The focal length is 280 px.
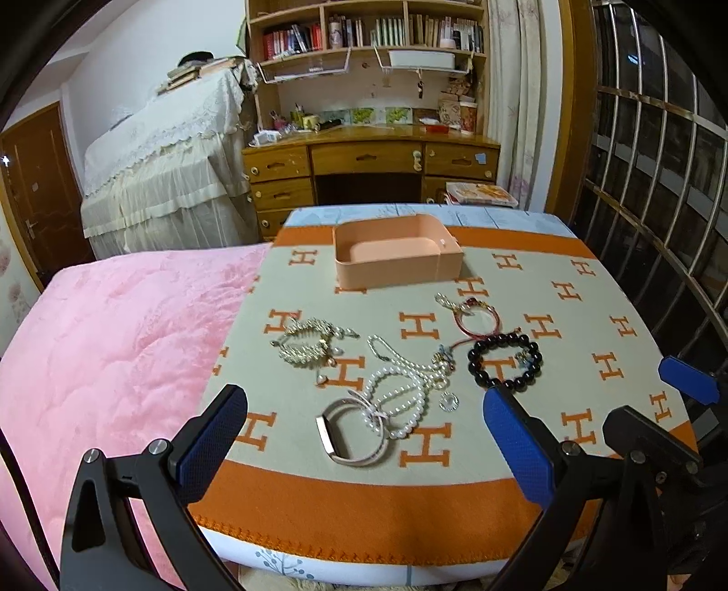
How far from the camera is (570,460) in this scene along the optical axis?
0.184ft

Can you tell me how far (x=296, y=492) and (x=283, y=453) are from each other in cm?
4.2

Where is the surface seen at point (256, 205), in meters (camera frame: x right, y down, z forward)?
(-0.544, -0.533, 1.298)

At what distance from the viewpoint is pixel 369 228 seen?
46.8 cm

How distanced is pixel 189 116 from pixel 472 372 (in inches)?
64.87

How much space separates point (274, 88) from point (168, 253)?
117.7 cm

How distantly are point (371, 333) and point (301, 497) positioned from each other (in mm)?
200

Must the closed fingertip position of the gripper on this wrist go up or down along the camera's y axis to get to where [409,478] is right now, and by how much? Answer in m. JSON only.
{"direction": "down", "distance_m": 0.114}

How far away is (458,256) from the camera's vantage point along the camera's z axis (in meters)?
0.37

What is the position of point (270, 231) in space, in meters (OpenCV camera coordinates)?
(-0.491, -0.413, 1.403)

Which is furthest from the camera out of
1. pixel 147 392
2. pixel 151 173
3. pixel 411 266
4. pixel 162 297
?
pixel 151 173

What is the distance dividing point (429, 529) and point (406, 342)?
207 mm

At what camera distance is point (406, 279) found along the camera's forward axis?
39.2 centimetres

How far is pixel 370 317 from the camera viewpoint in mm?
357

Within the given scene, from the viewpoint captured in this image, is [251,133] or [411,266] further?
[251,133]

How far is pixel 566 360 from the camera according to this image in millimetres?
277

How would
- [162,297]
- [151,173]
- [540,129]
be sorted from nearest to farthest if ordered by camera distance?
[162,297] < [540,129] < [151,173]

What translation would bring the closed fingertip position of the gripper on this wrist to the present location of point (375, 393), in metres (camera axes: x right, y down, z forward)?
(0.013, 0.051, 0.148)

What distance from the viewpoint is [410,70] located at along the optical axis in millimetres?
961

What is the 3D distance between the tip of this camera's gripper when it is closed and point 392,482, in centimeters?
14.3

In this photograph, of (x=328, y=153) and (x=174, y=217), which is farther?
(x=174, y=217)

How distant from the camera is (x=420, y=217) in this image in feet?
1.51

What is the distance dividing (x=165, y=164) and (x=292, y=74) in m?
0.84

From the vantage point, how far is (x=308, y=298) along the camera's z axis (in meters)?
0.39

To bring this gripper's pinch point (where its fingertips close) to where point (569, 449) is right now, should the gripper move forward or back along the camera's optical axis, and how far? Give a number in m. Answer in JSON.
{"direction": "back", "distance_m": 0.070}

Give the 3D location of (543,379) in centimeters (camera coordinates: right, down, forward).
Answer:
(20.6, 8.1, 26.4)

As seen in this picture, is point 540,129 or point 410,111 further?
point 410,111
